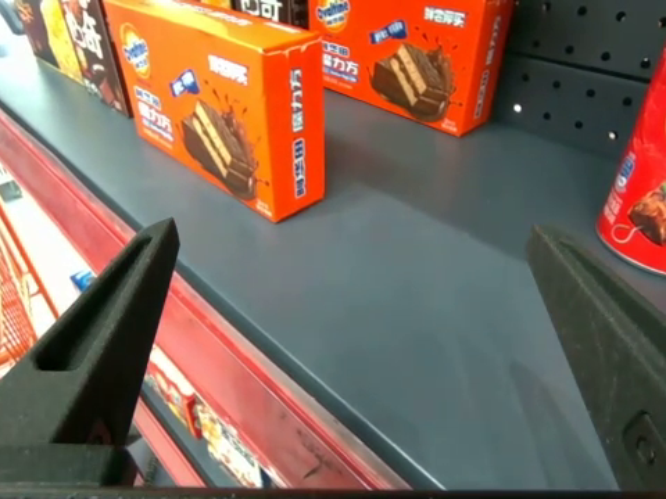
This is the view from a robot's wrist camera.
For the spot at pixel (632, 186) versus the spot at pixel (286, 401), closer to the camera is the spot at pixel (286, 401).
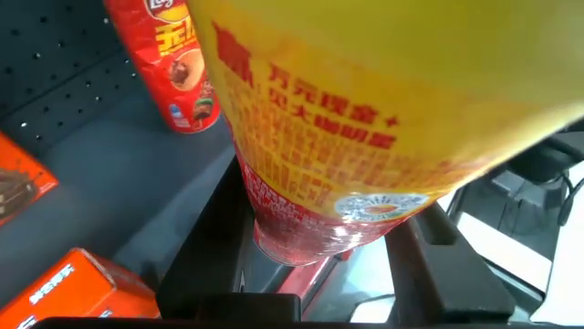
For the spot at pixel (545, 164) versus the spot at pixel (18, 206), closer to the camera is the spot at pixel (18, 206).
